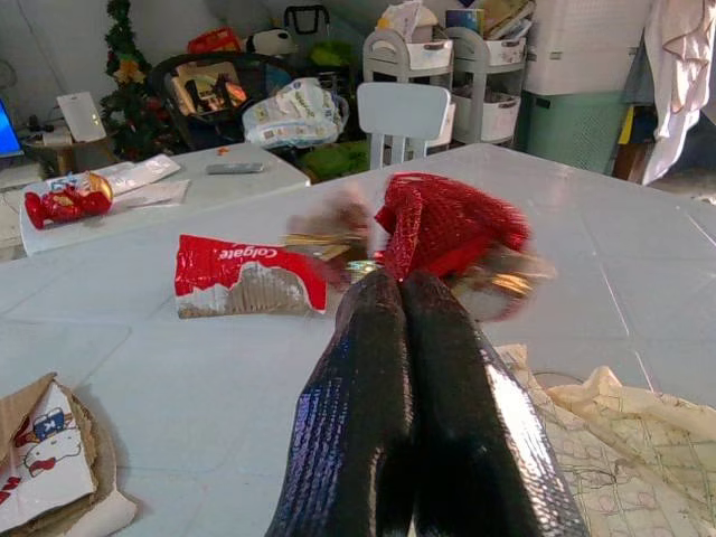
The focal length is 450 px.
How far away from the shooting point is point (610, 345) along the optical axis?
0.305m

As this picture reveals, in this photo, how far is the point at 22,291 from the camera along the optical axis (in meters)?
0.375

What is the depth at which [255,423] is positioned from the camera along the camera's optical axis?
0.250 m

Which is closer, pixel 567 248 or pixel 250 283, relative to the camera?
pixel 250 283

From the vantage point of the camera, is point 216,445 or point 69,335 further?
point 69,335

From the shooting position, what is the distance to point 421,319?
0.074 meters

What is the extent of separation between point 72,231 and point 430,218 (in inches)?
44.72

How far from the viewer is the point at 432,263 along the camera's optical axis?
11.5cm

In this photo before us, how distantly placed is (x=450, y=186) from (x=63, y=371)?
0.290 metres

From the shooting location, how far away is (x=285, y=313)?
0.331 meters

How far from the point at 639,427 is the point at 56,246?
109.1 cm

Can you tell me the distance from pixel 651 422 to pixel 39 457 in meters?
0.305

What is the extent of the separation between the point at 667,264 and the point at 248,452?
37.9 centimetres

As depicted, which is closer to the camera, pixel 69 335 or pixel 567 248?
pixel 69 335

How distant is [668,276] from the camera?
0.379 m

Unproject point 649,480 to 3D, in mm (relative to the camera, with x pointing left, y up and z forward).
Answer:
(-132, -97, 202)

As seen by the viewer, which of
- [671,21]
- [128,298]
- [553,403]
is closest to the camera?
[553,403]

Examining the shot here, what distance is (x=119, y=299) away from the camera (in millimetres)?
362

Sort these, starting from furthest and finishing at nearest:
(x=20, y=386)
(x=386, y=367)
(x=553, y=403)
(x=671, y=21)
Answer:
(x=671, y=21), (x=20, y=386), (x=553, y=403), (x=386, y=367)

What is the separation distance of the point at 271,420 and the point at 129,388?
0.096 meters

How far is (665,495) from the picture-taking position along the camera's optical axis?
197 mm

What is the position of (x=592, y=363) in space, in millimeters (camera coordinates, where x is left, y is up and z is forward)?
(-152, -64, 289)

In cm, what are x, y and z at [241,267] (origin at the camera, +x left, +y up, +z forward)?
(8.2, -0.4, 33.5)
